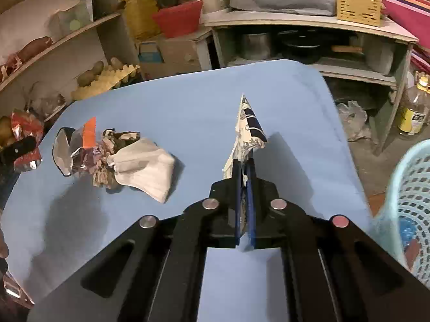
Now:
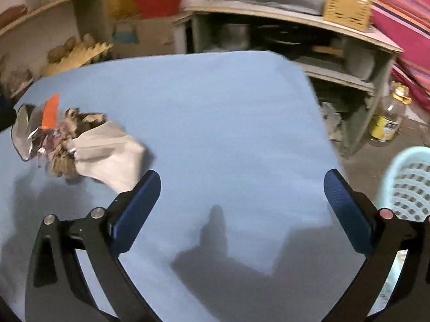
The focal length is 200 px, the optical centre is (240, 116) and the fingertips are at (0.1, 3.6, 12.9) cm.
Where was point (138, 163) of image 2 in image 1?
[170, 172]
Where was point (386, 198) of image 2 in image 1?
[392, 194]
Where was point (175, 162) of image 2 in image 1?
[202, 169]
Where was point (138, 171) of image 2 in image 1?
[170, 178]
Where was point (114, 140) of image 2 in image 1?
[148, 154]
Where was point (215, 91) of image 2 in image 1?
[237, 104]
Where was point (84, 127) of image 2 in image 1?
[120, 144]
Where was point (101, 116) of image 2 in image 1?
[135, 134]
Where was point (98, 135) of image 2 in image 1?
[134, 150]
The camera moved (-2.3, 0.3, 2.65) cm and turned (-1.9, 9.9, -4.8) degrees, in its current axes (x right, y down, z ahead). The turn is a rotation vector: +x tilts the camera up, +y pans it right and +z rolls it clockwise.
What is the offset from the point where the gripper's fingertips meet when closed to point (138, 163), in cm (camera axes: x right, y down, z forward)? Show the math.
In image 1: (170, 172)
Lens distortion: too large to triangulate
Depth by eye ~ 18.2 cm
Right of the camera ~ -10.4 cm
Down from the camera ~ 4.8 cm
Offset = (right, down, depth) - fingertips = (-10.4, 4.8, 18.2) - (0.1, 3.6, 12.9) = (-10.5, 1.2, 5.3) cm
Between the fingers? no
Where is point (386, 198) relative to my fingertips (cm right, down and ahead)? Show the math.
In image 1: (392, 194)
Lens distortion: large, but it has little effect on this depth
With the camera's turn undone = (392, 194) rotated by (1.9, -9.9, 4.8) degrees = (336, 189)
Shift in x = 336 - 386 = -50 px
Pixels from centre = 336 - 240 = 96 px
Depth = (focal length * move right - pixels from centre * move ahead) / shift = (200 * (-2.3) - 96 * 2.65) / (-50) = (-460 - 254.4) / (-50) = -714.4 / (-50) = 14.3 cm
Right of the camera ~ 14.2 cm
Down from the camera ~ 7.9 cm
Offset = (right, down, depth) - fingertips = (14.2, 7.9, 14.3) - (0.1, 3.6, 12.9) = (14.1, 4.3, 1.4) cm
Between the fingers? no
